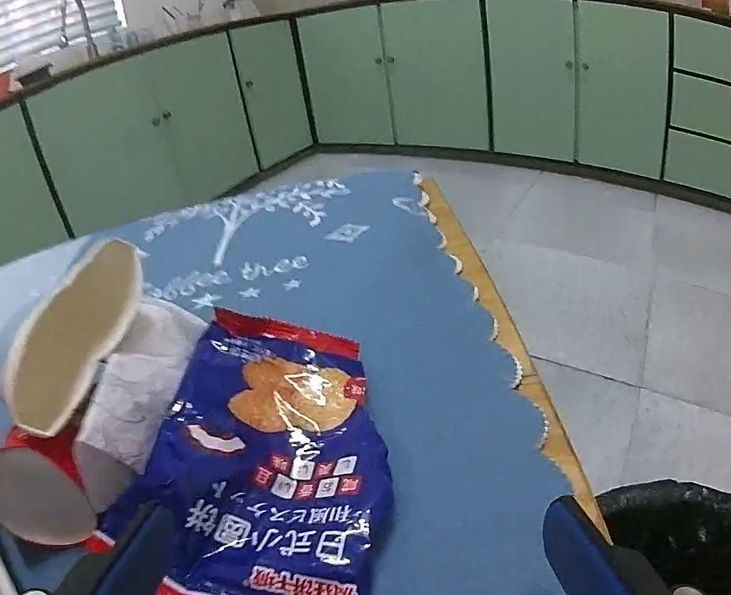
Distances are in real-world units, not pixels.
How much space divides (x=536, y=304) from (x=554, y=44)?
114.9 centimetres

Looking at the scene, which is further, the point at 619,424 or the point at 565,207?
the point at 565,207

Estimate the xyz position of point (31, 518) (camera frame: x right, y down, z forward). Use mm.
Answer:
(-128, 79, 131)

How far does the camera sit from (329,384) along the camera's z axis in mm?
190

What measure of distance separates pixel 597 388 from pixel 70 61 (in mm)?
2217

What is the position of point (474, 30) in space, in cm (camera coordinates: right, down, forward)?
(43.7, -110.8, 167.3)

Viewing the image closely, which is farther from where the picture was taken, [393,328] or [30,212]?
[30,212]

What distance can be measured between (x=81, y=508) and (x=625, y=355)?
3.370 feet

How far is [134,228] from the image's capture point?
42.4 centimetres

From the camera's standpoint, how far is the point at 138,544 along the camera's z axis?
0.079m

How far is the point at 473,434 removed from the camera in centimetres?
18.1

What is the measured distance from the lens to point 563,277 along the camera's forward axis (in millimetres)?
1189

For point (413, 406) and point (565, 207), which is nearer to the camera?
point (413, 406)

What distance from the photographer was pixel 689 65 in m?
1.276

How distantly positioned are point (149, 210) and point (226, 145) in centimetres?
47.3

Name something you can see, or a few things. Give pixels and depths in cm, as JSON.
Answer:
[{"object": "tiled floor", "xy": [703, 305], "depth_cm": 102.1}, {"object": "red cup", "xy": [41, 504], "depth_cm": 13.1}, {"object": "blue snack bag", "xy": [281, 459], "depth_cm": 16.0}, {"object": "black-lined trash bin", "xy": [712, 550], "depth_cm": 30.2}, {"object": "tipped blue-and-white paper cup", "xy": [67, 345], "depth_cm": 14.1}]

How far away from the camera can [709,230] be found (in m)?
1.356

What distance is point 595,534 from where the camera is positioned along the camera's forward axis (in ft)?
0.270
